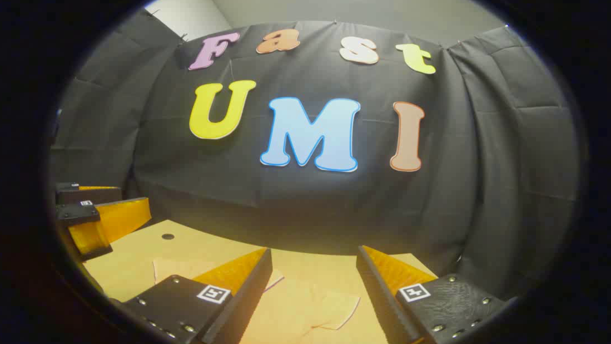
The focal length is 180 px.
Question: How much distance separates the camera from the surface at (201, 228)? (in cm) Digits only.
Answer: 61.8

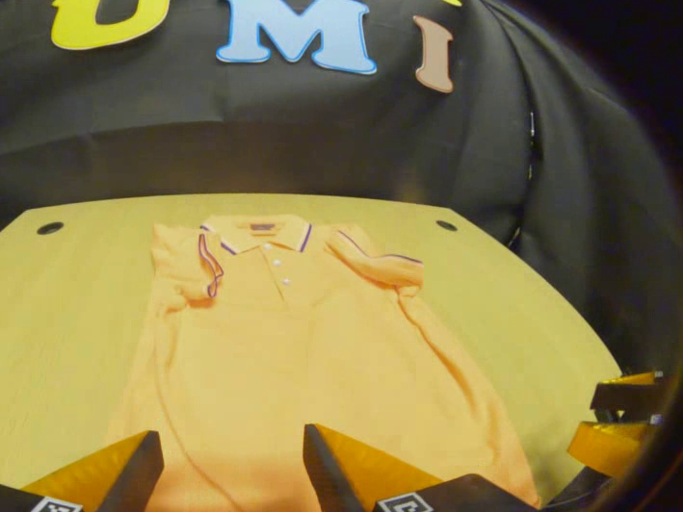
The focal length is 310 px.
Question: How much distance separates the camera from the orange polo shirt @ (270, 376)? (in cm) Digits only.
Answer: 24.2

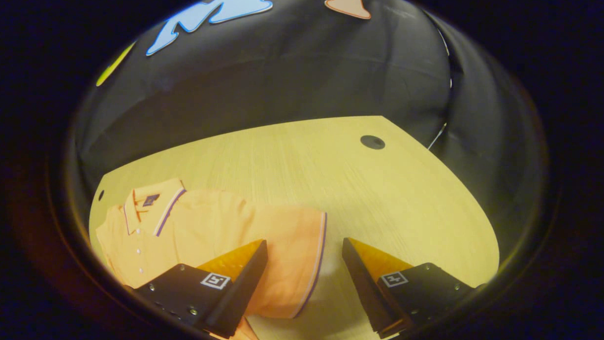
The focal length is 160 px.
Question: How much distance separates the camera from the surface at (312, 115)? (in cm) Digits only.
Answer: 39.2

